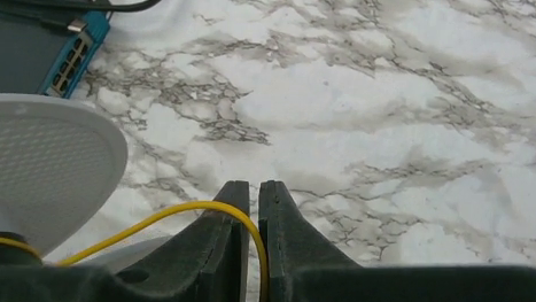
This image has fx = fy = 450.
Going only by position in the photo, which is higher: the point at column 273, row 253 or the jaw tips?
the jaw tips
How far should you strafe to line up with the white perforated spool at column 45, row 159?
3.5 in left
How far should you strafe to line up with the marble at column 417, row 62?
5.8 in right
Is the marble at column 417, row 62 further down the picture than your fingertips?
no
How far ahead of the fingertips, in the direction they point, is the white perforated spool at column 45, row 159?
1.2 in
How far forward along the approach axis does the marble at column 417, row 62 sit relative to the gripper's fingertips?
10.0 in
